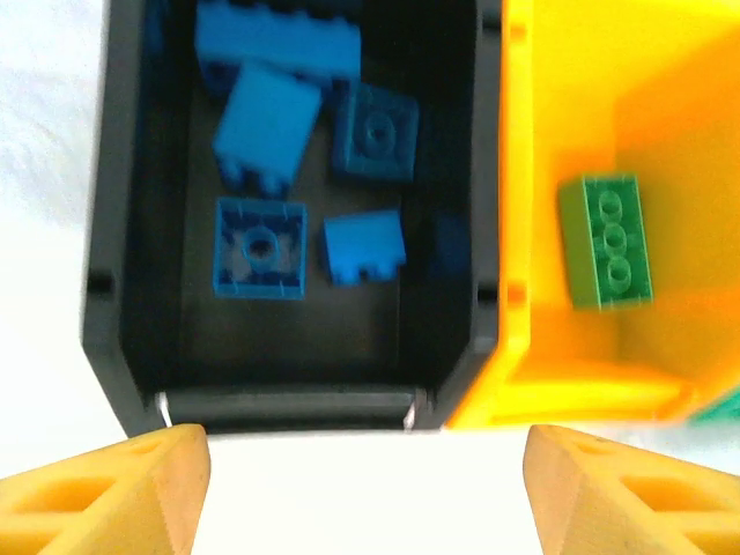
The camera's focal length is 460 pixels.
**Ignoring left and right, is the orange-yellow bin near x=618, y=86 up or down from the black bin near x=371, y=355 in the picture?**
up

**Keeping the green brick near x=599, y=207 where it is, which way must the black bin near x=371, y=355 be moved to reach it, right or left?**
right

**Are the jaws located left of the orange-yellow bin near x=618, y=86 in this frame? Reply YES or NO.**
YES

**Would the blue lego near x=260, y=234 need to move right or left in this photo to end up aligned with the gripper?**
right

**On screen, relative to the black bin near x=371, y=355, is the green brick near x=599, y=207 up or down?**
up

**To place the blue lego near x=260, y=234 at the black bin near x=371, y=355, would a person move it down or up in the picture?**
down

